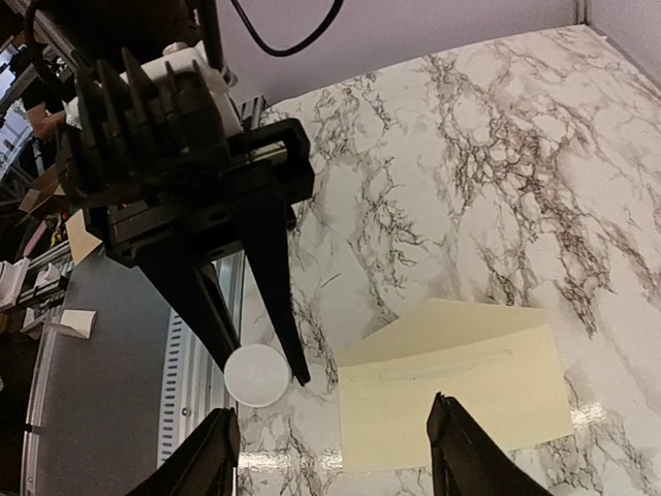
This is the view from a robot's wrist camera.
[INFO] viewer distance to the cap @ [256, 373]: 10.1 cm.
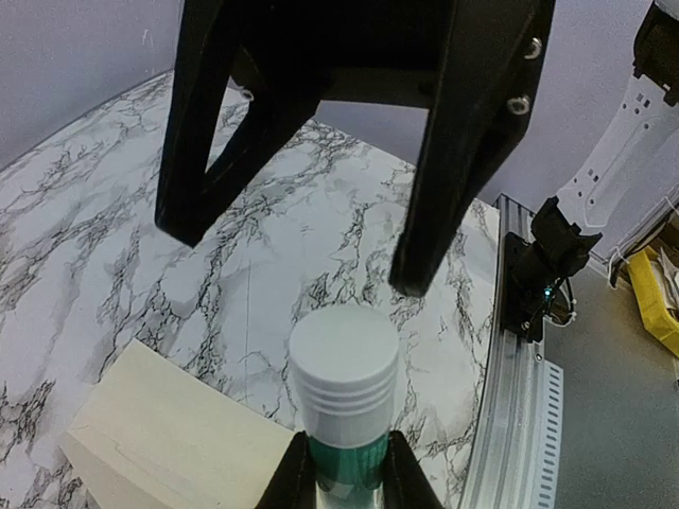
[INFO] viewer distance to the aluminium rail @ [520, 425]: 34.4 cm.
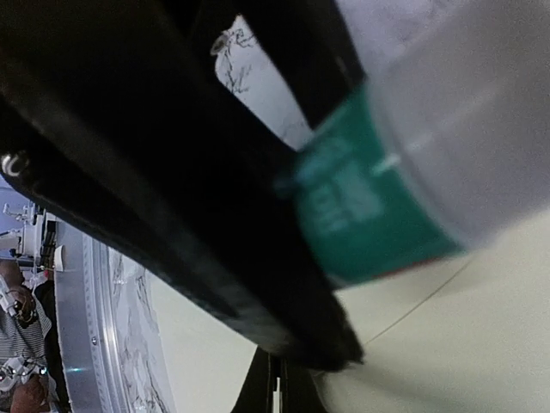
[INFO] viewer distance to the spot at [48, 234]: 62.9 cm.
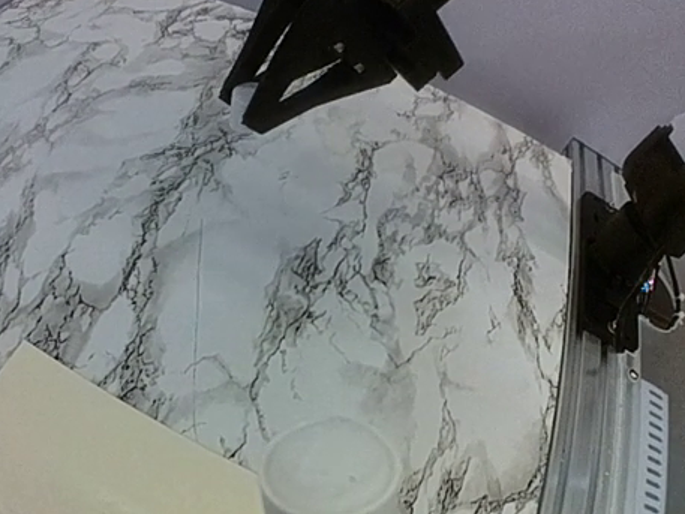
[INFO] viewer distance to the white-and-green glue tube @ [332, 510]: 5.2 cm.
